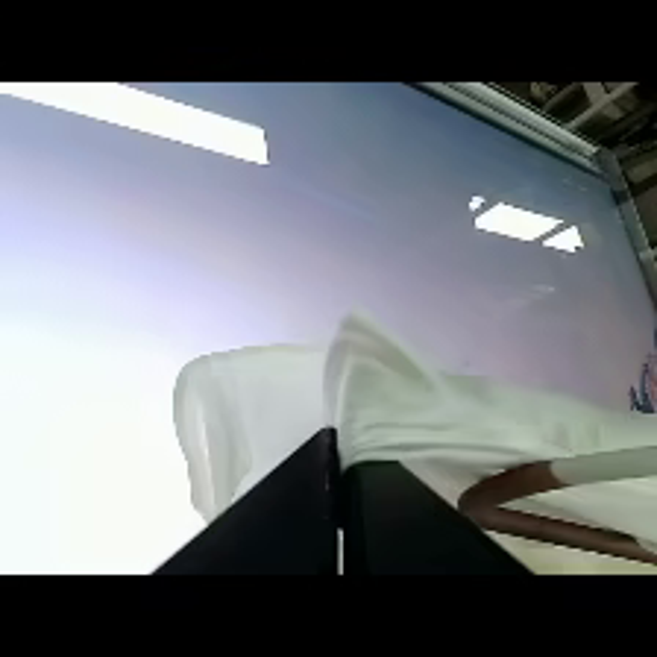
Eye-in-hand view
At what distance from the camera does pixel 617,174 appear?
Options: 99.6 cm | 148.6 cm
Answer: 99.6 cm
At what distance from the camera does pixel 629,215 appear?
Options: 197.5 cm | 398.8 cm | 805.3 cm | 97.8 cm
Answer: 97.8 cm
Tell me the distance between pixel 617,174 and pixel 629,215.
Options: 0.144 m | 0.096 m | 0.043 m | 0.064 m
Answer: 0.064 m
